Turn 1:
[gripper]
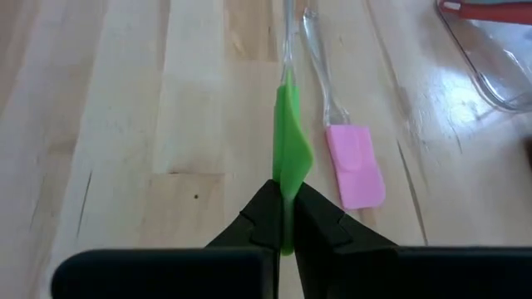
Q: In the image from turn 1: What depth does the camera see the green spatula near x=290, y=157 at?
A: 9.5 centimetres
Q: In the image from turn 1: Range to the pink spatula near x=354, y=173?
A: 18.6 centimetres
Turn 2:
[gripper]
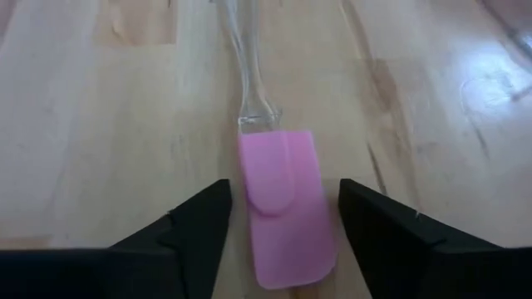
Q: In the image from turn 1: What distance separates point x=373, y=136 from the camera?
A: 20.6 centimetres
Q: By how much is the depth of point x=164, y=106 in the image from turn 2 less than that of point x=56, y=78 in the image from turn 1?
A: 7.5 centimetres
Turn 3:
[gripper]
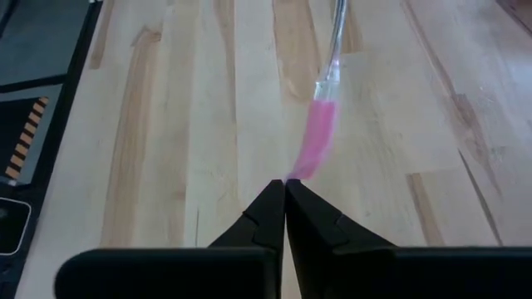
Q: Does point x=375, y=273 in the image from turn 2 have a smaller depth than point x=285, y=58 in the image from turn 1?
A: yep
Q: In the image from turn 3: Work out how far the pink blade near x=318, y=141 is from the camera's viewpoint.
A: 23.1 centimetres
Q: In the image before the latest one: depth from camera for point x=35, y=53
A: 10.9 centimetres
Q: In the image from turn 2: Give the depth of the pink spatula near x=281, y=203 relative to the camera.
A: 8.7 centimetres
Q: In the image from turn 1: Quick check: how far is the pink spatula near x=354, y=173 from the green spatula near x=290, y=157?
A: 10.5 centimetres
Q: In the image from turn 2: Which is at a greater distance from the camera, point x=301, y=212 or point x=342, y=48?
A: point x=342, y=48
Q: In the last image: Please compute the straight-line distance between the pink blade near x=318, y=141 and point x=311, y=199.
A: 15.1 centimetres
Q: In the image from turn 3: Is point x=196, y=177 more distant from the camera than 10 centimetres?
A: yep
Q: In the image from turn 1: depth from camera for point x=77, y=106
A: 17.5 centimetres
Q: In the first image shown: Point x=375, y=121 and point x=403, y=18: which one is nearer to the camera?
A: point x=375, y=121
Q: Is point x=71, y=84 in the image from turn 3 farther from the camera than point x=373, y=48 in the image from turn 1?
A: yep
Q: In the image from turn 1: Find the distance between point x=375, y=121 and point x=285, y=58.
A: 8.8 centimetres
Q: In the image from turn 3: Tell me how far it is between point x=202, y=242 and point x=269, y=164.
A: 8.1 centimetres
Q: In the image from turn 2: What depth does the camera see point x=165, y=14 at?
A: 12.1 centimetres
